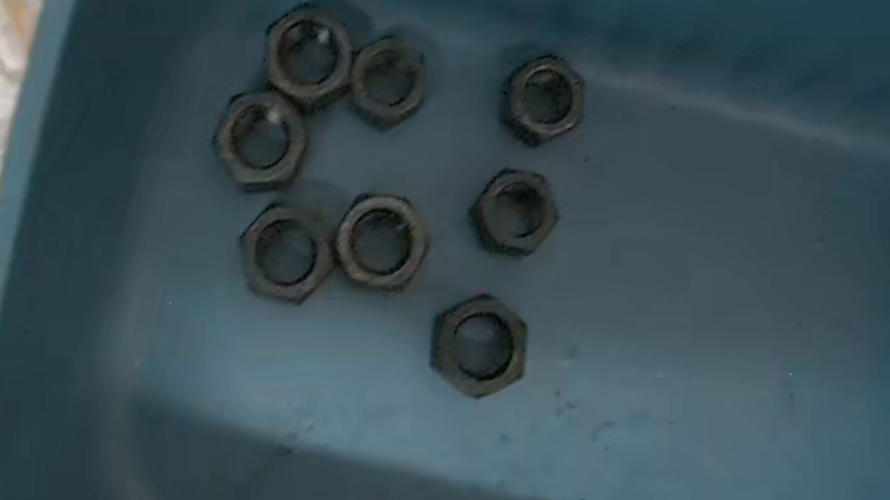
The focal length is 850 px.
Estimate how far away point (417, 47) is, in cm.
21.2
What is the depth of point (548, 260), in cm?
21.4
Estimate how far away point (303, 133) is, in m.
0.201
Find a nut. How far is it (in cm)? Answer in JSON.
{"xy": [482, 336], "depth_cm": 20.7}
